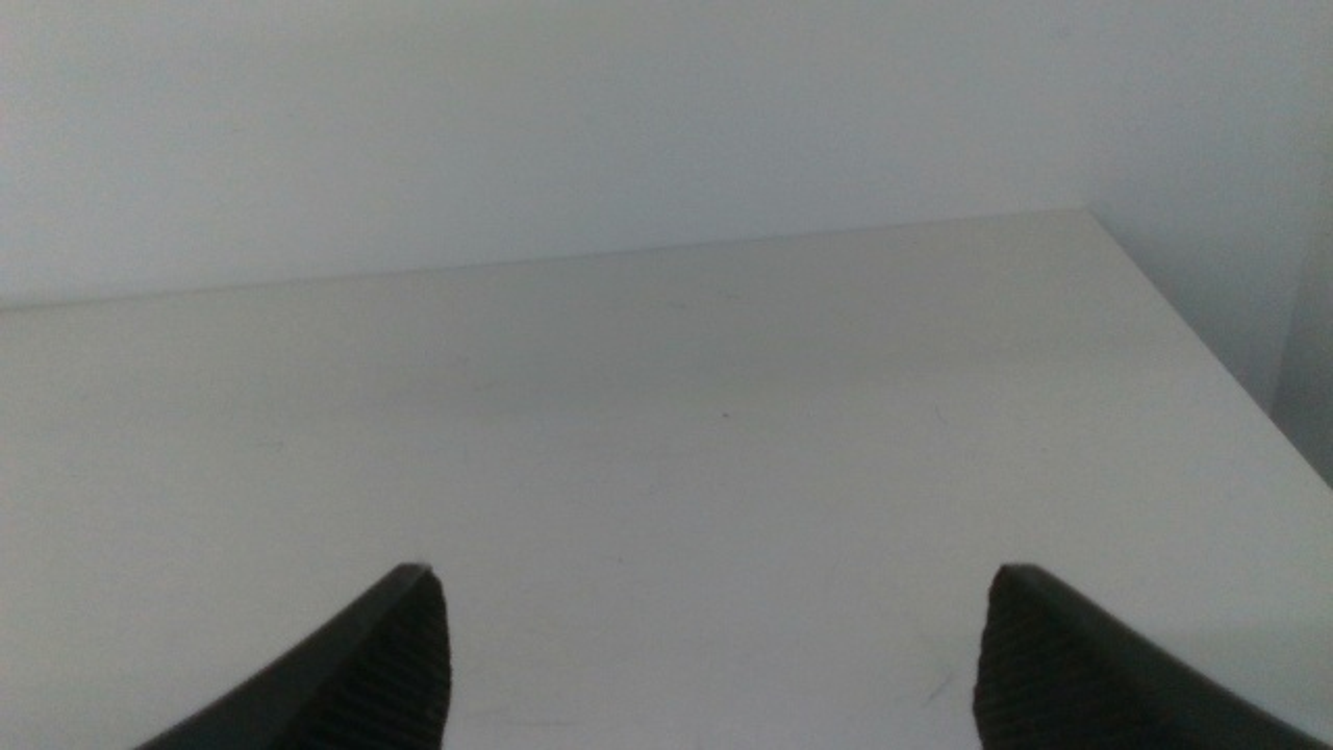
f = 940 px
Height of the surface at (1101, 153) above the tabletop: 1.4 inches
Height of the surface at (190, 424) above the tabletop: 0.0 inches
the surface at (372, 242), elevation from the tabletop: 0.8 inches
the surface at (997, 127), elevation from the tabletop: 2.3 inches
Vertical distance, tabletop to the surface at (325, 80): 5.1 inches
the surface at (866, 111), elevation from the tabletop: 3.0 inches
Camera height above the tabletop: 9.9 inches
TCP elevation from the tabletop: 6.4 inches
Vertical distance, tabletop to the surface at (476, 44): 5.6 inches
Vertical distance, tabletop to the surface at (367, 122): 4.0 inches
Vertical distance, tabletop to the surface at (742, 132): 2.8 inches
